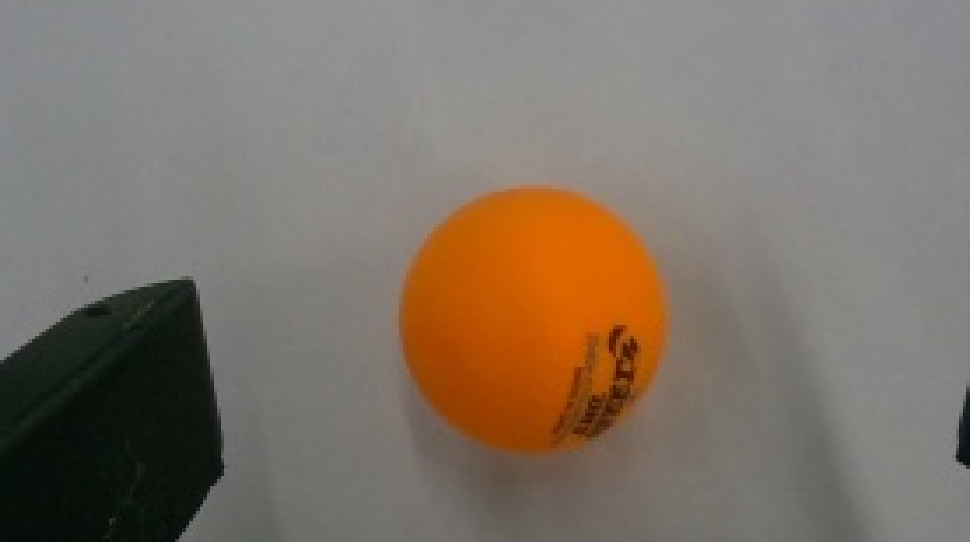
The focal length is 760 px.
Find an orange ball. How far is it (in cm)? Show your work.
Location: (534, 295)
Edges: (400, 319), (663, 319)
Size in the image = 663 - 400 = 263 px
True size ≈ 3.7 cm
Distance = focal length * true size / size in the image = 760 * 3.7 / 263 = 10.7 cm
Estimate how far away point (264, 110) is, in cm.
14.5
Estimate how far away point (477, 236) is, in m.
0.10
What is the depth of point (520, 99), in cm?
14.3
